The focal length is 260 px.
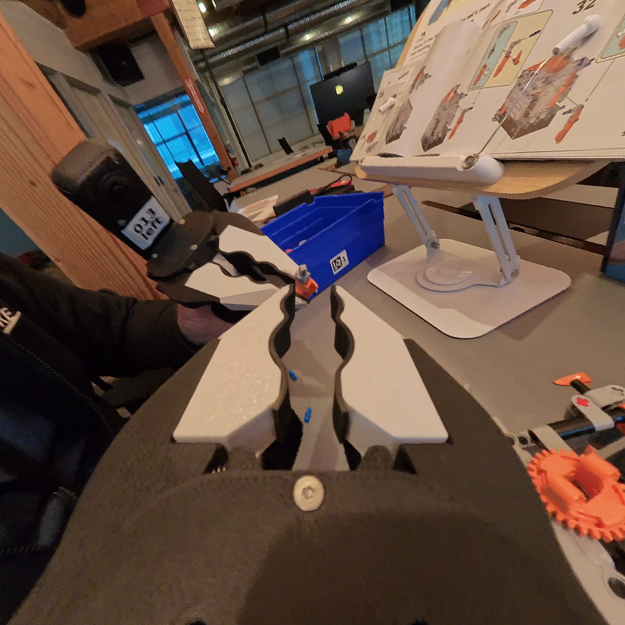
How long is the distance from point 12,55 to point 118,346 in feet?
2.096

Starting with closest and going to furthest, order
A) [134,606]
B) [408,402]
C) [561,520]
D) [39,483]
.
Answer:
[134,606] → [408,402] → [561,520] → [39,483]

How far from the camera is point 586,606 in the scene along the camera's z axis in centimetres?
4.1

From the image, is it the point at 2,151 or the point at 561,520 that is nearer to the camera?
the point at 561,520

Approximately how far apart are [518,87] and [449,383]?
253mm

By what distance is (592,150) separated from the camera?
0.496 ft

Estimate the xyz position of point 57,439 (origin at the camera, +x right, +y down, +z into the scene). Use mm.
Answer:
(-263, 131, 271)

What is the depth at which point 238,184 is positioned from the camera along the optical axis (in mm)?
1772

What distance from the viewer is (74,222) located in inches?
23.11

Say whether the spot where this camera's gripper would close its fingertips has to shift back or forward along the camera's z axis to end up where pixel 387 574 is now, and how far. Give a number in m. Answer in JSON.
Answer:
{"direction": "back", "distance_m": 0.112}

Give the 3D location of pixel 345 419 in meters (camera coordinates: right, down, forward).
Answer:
(0.009, 0.029, 0.072)

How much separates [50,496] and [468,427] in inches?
14.22

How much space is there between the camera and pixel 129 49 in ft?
14.728

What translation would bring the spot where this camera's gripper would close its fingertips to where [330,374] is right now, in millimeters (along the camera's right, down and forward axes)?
(21, 90, 165)

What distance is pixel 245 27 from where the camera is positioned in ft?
15.666

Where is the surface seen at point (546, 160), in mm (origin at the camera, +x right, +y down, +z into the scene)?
(160, -103, 179)

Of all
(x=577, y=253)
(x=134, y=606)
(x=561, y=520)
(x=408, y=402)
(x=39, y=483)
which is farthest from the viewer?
(x=577, y=253)

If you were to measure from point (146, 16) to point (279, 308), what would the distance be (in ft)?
18.855

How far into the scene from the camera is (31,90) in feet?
1.706

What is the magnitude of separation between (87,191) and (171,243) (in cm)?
6.9

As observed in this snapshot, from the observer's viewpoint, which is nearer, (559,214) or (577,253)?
(577,253)

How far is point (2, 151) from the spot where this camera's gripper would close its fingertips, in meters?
0.758

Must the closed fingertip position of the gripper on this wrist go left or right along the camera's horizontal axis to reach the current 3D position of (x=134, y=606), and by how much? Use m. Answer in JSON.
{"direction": "left", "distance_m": 0.026}

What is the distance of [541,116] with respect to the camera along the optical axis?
0.179 metres

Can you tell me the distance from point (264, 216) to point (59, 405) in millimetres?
843

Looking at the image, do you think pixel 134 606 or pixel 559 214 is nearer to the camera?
pixel 134 606

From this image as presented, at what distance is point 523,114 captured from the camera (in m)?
0.191
